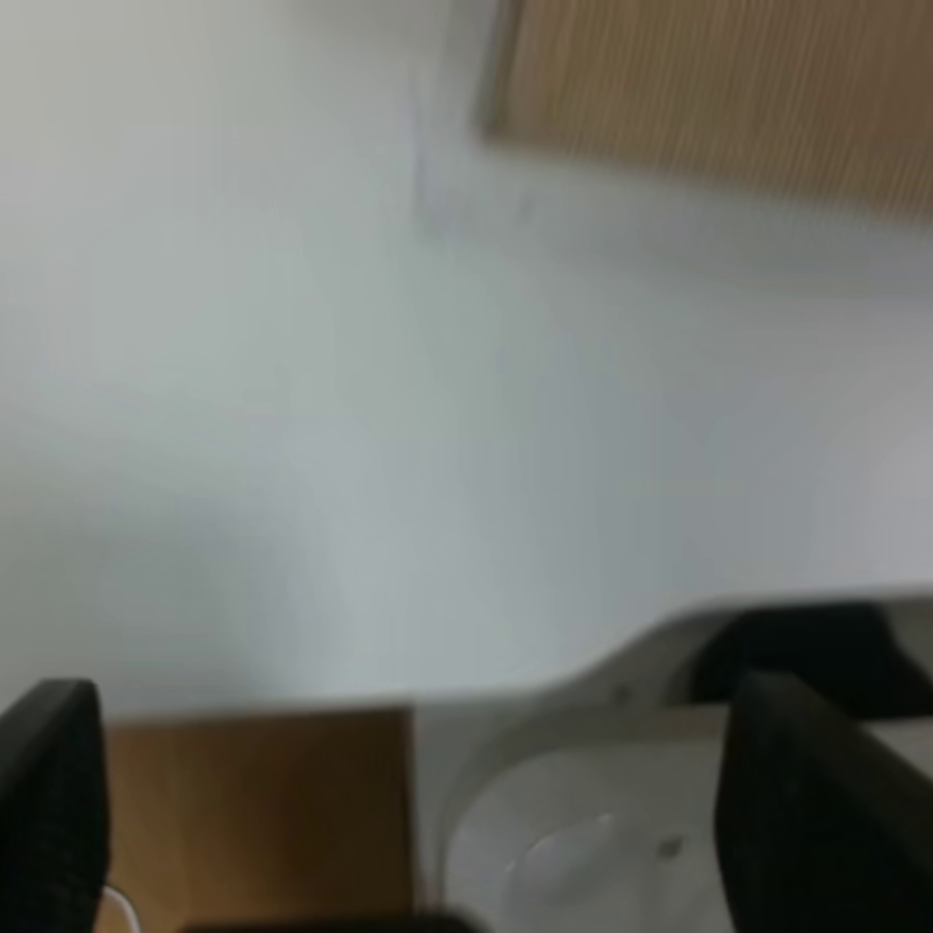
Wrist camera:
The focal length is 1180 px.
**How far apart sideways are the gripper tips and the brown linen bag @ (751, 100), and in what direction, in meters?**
0.094 m right

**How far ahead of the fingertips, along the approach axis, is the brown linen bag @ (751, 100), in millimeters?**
221 mm

